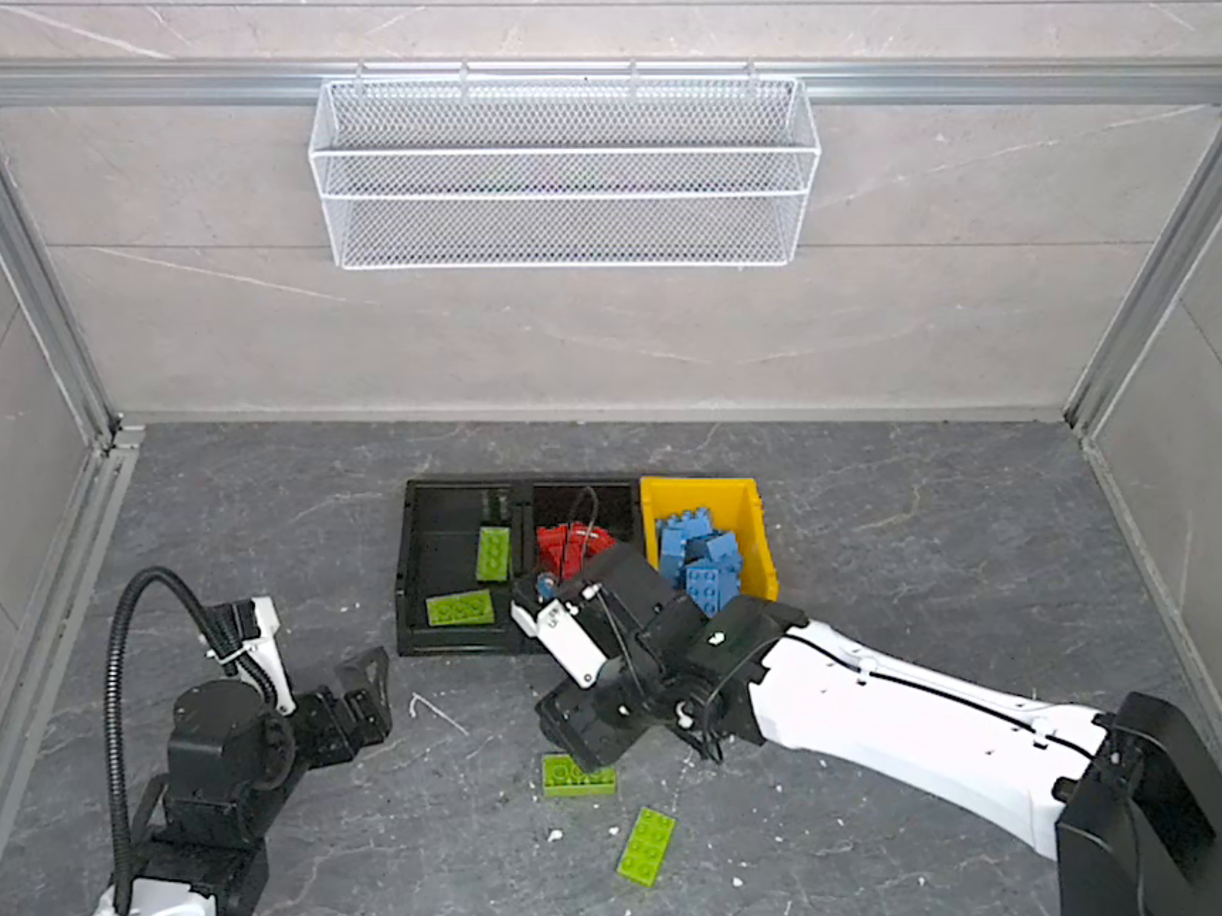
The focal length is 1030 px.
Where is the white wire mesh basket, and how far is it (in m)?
(435, 192), 1.025 m
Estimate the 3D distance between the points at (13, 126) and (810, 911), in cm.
101.7
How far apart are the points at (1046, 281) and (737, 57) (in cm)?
45.8
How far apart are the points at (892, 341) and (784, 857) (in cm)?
60.5
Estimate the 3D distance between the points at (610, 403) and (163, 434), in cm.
53.6
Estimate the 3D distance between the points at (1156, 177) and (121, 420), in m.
1.172
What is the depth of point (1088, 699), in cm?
99.7
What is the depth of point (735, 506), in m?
1.086
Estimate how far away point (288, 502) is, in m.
1.156
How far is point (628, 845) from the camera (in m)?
0.894
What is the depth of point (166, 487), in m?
1.172
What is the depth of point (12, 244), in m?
1.043
